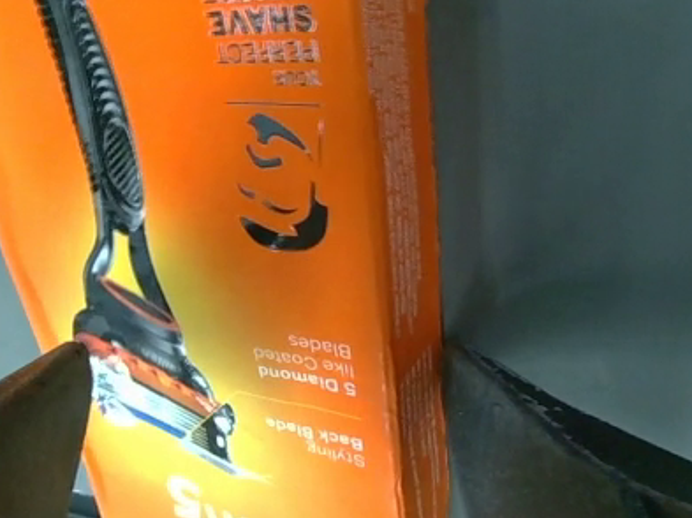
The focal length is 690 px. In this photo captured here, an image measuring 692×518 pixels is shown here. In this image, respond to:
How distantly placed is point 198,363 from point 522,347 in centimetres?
6.9

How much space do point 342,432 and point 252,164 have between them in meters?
0.058

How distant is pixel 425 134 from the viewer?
124 millimetres

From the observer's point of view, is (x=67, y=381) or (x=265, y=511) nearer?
(x=67, y=381)

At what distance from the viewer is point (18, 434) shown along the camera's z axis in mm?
101

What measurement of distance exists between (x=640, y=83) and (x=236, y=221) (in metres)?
0.070

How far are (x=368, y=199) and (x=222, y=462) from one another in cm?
8.4

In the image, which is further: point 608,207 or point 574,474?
point 608,207

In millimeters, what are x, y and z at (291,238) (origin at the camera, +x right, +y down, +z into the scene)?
(-10, -4, 123)

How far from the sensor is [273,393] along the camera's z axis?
0.471 ft

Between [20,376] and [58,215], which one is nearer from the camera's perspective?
[20,376]

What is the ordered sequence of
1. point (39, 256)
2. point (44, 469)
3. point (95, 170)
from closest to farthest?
point (44, 469), point (95, 170), point (39, 256)

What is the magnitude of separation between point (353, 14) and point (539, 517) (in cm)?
7.5

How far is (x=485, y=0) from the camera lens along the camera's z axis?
0.115 m

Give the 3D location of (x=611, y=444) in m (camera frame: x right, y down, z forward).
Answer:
(0.035, 0.025, 0.095)

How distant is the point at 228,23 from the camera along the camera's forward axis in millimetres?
107

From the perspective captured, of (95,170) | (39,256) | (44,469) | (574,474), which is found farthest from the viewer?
(39,256)

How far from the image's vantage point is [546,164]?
125mm

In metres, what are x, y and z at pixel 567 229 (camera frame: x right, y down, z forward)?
(0.040, -0.005, 0.129)

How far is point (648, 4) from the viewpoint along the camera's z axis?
0.107 meters

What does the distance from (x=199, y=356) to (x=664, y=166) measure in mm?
96

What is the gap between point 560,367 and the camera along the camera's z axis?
5.65 inches

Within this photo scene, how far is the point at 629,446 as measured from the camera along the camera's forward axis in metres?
0.095
